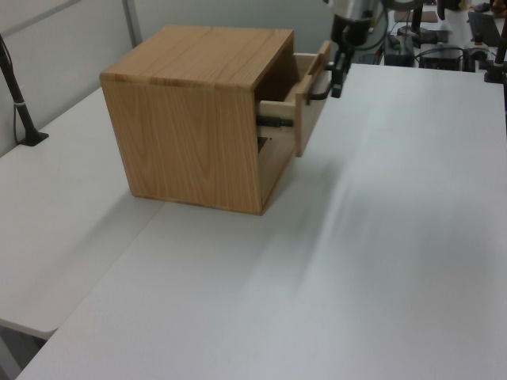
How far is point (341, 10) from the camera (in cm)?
93.7
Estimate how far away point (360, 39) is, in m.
0.970
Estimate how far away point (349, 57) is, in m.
1.004
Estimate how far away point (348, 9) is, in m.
0.926
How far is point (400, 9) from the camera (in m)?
0.835
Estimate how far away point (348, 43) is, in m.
0.971
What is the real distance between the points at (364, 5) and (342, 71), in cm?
13.1
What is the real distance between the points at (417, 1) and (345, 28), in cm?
17.4
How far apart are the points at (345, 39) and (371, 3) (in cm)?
8.3
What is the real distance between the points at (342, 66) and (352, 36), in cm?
6.2
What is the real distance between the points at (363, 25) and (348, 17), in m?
0.039
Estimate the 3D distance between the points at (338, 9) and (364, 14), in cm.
5.0
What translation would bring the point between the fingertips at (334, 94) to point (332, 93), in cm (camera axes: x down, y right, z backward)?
0.1, -0.7, 1.2
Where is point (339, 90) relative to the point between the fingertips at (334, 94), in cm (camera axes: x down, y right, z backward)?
-0.5, 0.8, 1.6
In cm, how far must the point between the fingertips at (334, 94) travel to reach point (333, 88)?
2.5
